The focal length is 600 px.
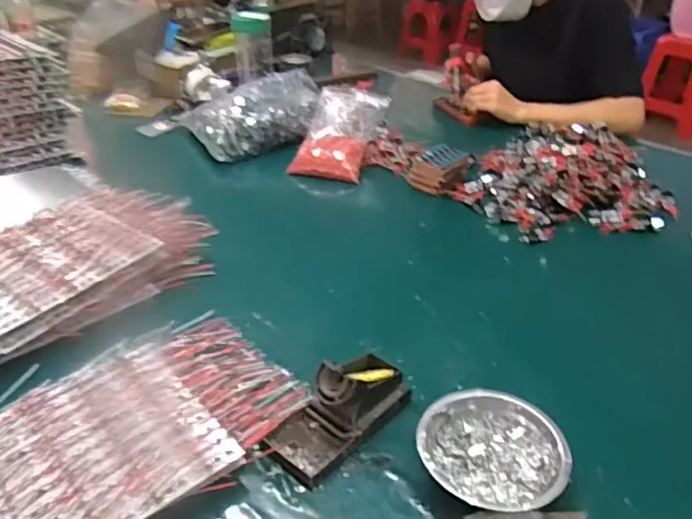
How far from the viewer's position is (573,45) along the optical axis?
1.447m

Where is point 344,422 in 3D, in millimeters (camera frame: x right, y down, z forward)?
(-2, 158, 581)

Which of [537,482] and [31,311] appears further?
[31,311]

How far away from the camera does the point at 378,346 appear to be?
0.697 meters

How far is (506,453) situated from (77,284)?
1.649 ft

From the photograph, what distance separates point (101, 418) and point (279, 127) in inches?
28.35

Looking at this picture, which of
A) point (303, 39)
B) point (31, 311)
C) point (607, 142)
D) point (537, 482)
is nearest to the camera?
point (537, 482)

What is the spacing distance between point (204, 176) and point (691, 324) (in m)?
0.832

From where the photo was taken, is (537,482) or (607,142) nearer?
(537,482)

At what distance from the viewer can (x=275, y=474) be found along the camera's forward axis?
0.543 m

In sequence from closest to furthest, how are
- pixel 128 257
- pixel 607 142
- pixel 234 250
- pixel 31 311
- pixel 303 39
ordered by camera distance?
pixel 31 311
pixel 128 257
pixel 234 250
pixel 607 142
pixel 303 39

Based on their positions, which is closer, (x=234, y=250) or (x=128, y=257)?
(x=128, y=257)

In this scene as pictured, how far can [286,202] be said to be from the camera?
3.317 feet

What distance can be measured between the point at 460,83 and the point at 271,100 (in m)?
0.455

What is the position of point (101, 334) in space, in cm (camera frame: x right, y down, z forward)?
(-29.6, 9.1, 72.9)

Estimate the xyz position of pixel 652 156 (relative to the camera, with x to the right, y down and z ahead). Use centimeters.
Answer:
(60.1, -20.3, 118.1)

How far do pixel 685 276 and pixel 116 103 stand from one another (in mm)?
1163

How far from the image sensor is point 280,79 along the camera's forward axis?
1.183 metres

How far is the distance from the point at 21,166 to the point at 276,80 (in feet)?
1.588

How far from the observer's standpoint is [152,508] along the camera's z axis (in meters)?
0.482

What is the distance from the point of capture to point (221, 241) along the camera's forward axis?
895mm

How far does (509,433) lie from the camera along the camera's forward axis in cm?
57.3

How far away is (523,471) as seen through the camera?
0.537 meters
